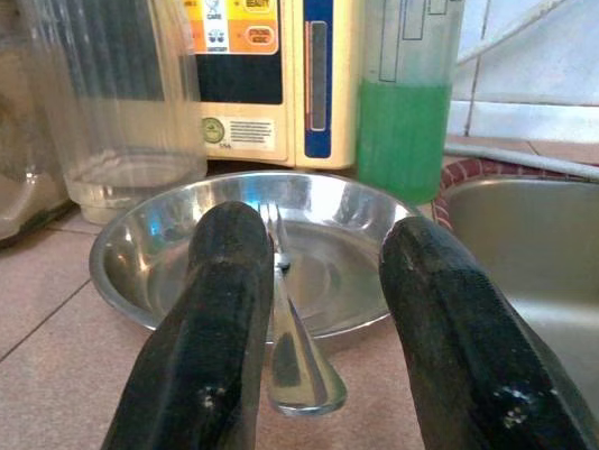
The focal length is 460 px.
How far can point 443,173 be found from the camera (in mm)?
381

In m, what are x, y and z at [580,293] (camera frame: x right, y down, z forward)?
(0.265, 0.065, 0.426)

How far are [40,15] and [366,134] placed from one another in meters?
0.202

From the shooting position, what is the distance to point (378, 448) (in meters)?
0.150

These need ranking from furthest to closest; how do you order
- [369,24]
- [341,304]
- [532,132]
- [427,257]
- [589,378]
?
1. [532,132]
2. [589,378]
3. [369,24]
4. [341,304]
5. [427,257]

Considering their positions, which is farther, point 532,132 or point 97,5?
point 532,132

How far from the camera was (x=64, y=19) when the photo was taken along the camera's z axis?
0.240m

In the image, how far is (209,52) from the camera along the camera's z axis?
0.299m

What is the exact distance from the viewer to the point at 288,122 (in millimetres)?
311

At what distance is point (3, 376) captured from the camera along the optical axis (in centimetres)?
18.0

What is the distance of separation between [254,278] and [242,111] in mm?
256

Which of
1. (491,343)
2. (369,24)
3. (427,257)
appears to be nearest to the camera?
(491,343)

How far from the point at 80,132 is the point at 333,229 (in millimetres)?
164

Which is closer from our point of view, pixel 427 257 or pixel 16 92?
pixel 427 257

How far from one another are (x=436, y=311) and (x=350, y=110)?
0.822 feet

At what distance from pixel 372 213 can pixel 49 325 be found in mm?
174

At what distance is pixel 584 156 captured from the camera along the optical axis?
41.8cm

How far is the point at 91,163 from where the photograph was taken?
0.918 feet

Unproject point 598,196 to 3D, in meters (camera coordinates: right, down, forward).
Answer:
(0.255, -0.024, 0.383)

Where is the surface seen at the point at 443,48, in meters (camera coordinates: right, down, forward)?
(0.088, -0.108, 0.274)

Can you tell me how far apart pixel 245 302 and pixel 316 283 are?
0.560 ft

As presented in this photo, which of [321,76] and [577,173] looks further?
[577,173]

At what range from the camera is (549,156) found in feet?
1.373
